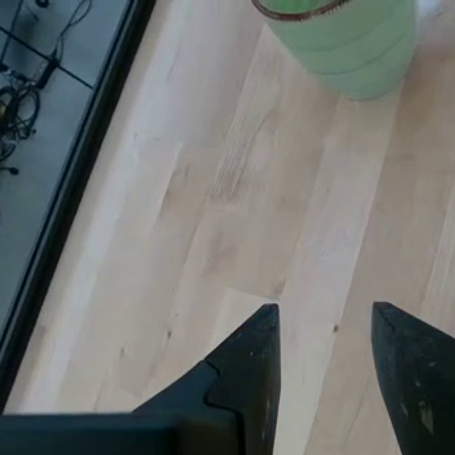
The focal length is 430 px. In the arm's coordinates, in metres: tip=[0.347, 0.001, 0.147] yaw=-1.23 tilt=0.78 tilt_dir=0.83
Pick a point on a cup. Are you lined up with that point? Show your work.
Cup: at (339, 41)
Spot straight below the gripper: (416, 353)
Error right in the picture ~ -0.013 m
Error up in the picture ~ 0.161 m
Picture right, in the arm's axes = (cos(yaw), sin(yaw)) = (cos(-1.23), sin(-1.23)) = (0.334, -0.942)
Picture up, in the arm's axes = (-sin(yaw), cos(yaw)) = (0.942, 0.334)
Move = error right * picture right + error up * picture up = -0.013 * (0.334, -0.942) + 0.161 * (0.942, 0.334) = (0.147, 0.066) m
New position = tip + move = (0.347, 0.001) + (0.147, 0.066) = (0.494, 0.067) m
Distance to move = sqrt(0.147**2 + 0.066**2) = 0.161 m
Lined up (within 0.02 m)? 0.161 >= 0.02, so no
